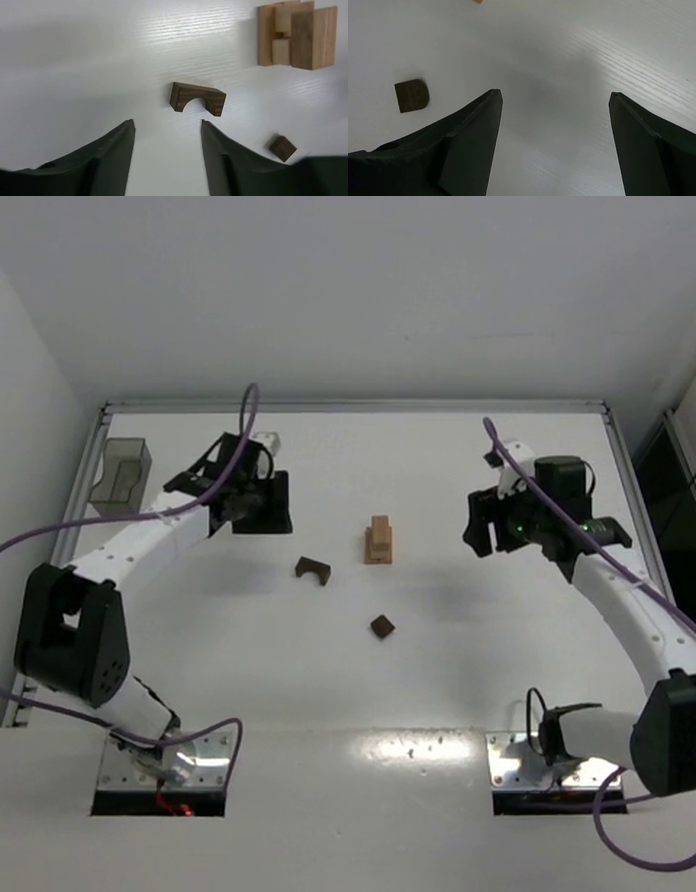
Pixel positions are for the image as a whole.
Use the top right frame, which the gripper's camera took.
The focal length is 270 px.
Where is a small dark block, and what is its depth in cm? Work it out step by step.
Location: (411, 95)
Edges: (409, 80), (416, 110)
Size in pixels = √((416 − 409)² + (110 − 80)²) = 31 px
Real size ≈ 3.4 cm
Depth = focal length × real size ÷ size in pixels = 270 × 3.4 ÷ 31 = 29.6 cm
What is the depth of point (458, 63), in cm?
31.6
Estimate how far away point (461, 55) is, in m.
0.32
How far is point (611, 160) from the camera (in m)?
0.30
